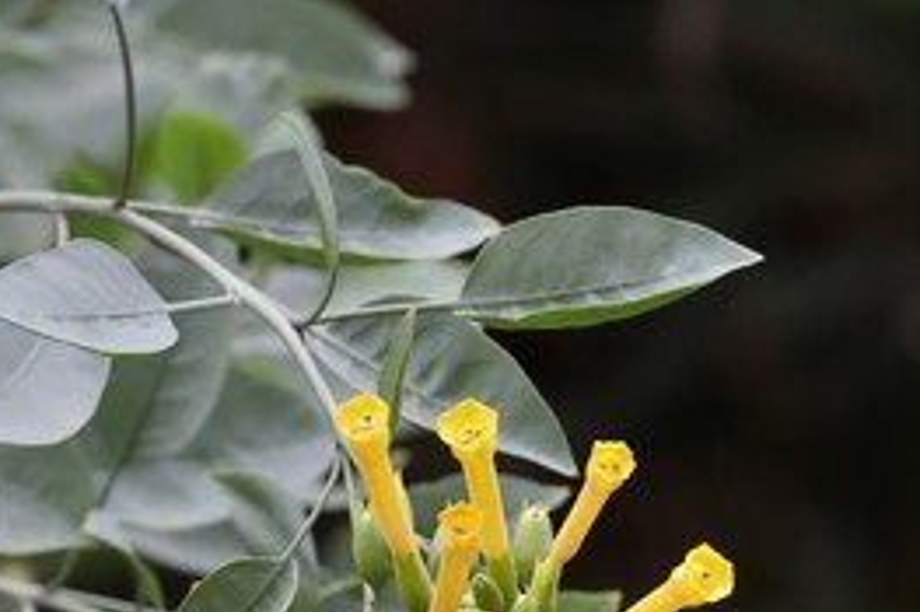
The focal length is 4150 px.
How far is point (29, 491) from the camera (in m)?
0.643
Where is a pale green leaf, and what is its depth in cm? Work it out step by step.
Pixel: (592, 267)
Edges: (466, 285), (757, 253)
Span in the image = sqrt((757 - 466)^2 + (285 - 253)^2) = 293 px
Real span ≈ 4.1 cm
Distance from the camera = focal length * real span / span in the image = 4150 * 4.1 / 293 = 58.1 cm
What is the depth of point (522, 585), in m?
0.579
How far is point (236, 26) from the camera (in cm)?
87.9
